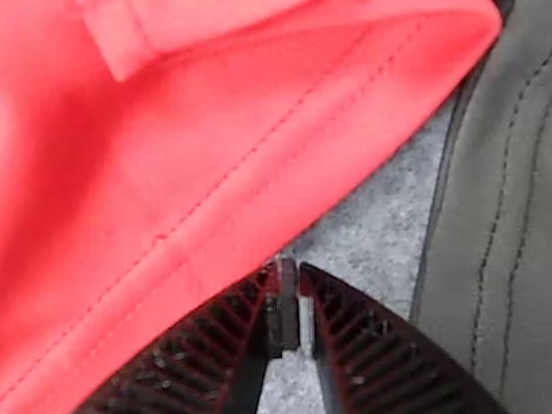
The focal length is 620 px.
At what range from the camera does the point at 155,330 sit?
5.14 inches

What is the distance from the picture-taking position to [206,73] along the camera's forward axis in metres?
0.111

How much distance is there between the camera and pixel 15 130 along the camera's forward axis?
0.361 ft

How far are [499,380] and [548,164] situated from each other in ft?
0.151

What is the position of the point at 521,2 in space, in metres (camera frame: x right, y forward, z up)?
(0.046, 0.112, 0.039)

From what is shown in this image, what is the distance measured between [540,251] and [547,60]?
3.9 cm

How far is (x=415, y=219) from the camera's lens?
126 mm

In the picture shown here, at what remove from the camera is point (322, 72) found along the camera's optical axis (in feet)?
0.355

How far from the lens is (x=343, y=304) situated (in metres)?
0.110

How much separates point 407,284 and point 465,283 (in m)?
0.012

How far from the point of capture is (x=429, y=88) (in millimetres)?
106

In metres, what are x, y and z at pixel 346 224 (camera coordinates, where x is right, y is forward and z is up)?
(0.015, 0.128, -0.004)

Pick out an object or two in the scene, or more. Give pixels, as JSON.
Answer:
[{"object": "red shirt", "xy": [106, 63]}]

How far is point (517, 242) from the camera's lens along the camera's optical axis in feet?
0.408

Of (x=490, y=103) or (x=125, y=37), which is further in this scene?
(x=490, y=103)

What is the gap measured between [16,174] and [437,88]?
0.076 metres
